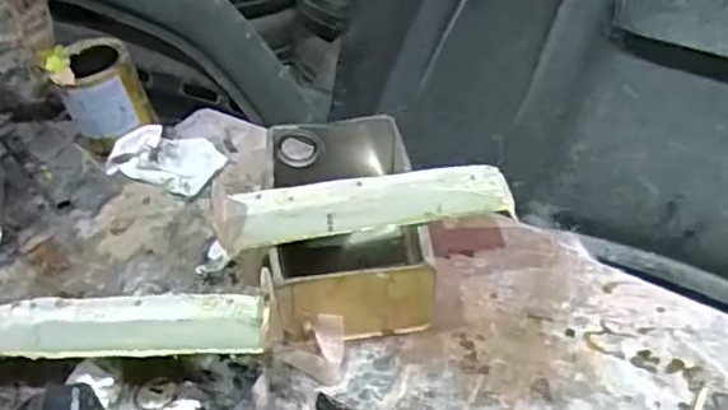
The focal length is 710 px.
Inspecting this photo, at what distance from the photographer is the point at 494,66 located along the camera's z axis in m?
1.526

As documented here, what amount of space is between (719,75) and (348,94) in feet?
2.485

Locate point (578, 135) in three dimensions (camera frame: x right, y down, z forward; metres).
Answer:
(0.460, -0.149, 1.524)

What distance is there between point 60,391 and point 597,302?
0.539m

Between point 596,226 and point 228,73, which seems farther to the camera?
point 228,73

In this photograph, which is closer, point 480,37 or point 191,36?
point 480,37

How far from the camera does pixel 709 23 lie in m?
1.302

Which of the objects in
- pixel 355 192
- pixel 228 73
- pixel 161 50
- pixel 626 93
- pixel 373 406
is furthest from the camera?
pixel 161 50

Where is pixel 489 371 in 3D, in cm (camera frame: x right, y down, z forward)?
(12.8, 16.9, 72.5)

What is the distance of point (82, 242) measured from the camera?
35.19 inches

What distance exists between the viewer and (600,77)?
145.1 centimetres

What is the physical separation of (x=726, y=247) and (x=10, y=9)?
133.1cm

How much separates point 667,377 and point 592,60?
89.1cm

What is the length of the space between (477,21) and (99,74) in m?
0.845

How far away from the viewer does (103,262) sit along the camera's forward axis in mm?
869

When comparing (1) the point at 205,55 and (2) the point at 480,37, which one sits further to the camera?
(1) the point at 205,55

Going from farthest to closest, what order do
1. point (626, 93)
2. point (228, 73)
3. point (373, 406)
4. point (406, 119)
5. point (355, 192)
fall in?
point (228, 73), point (406, 119), point (626, 93), point (355, 192), point (373, 406)

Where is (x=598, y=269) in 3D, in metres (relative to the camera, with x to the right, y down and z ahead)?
(0.275, 0.075, 0.833)

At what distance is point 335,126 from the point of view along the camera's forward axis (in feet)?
2.846

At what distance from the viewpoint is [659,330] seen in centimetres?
73.8

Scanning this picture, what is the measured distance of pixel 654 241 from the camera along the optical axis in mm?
1517

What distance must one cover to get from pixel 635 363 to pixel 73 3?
1.780 m

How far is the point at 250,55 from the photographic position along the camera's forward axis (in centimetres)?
179.4
